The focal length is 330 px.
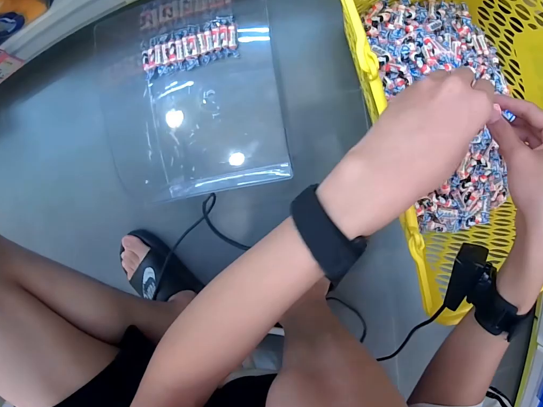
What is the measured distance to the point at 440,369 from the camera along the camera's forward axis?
11.30 inches

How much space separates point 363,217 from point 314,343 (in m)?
0.163

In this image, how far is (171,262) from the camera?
57.1 centimetres

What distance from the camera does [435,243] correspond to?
483mm

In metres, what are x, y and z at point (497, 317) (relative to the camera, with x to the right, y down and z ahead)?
(0.195, 0.104, 0.227)

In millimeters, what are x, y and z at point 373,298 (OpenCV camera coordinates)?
(199, 192, 614)

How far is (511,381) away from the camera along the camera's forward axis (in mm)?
690

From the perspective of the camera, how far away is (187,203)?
576 millimetres

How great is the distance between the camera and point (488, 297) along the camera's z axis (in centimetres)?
24.1

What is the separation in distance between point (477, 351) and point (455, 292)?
0.067m

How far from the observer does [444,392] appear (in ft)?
0.896

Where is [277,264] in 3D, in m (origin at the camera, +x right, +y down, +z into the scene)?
(0.004, 0.041, 0.221)

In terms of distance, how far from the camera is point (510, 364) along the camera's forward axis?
0.673 meters

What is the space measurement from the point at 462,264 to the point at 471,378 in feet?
0.407

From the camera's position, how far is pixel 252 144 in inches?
21.71
